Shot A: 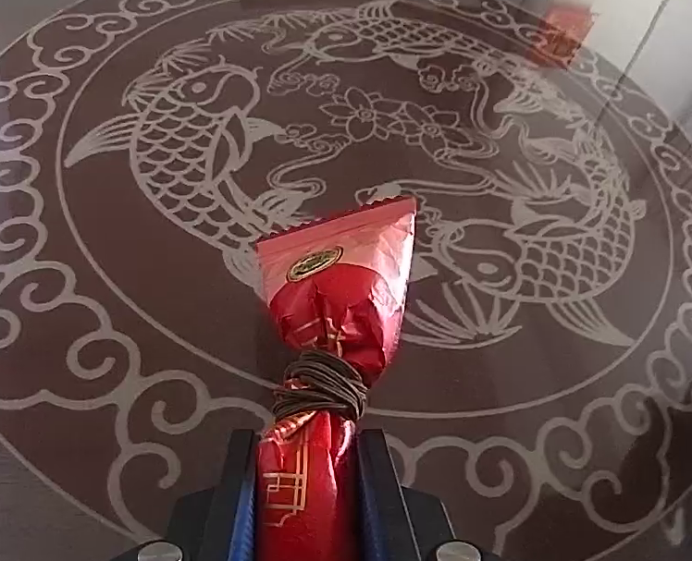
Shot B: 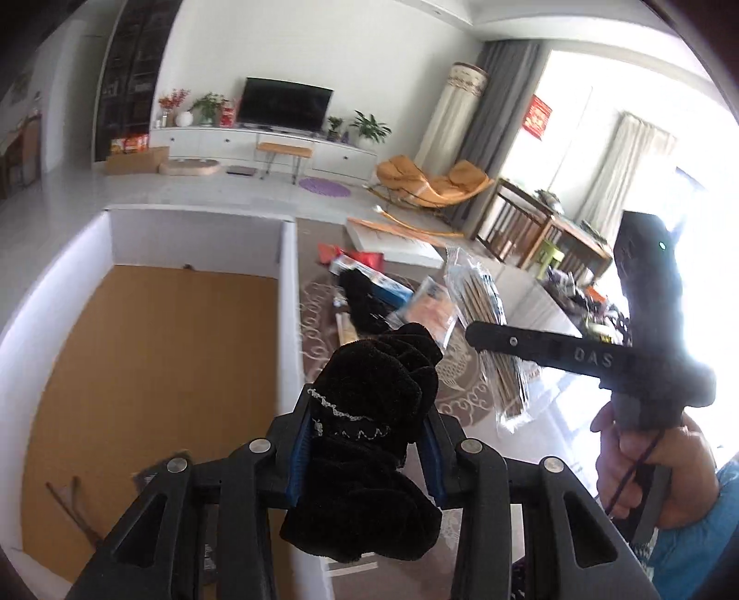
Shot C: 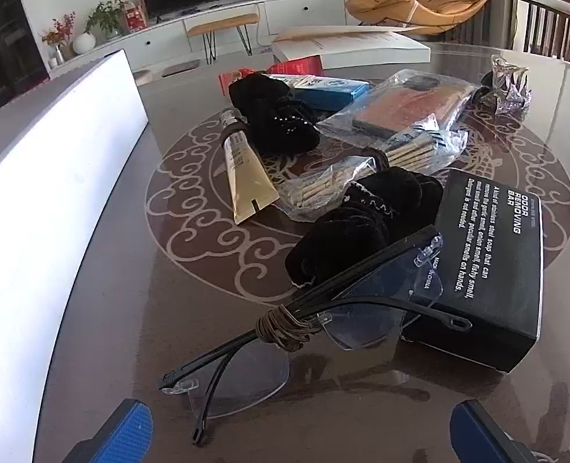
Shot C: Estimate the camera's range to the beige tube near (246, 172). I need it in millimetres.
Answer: 246 millimeters
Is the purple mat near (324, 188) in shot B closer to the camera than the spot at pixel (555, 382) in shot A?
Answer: no
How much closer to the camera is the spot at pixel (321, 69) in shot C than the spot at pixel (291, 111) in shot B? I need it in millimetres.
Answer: 1792 millimeters
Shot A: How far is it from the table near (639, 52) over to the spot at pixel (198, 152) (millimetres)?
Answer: 311 millimeters
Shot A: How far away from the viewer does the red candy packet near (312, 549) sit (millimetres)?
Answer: 89 millimeters
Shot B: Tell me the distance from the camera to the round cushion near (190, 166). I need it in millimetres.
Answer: 1945 millimeters
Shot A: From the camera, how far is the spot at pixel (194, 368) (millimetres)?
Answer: 145 millimeters
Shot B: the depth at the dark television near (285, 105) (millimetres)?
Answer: 2134 millimeters
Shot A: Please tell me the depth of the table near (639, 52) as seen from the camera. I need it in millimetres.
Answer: 331 millimeters
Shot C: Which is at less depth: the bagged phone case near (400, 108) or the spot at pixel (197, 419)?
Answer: the spot at pixel (197, 419)
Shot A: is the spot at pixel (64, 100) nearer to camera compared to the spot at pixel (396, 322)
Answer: no
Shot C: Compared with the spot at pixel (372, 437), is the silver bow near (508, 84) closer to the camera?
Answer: no
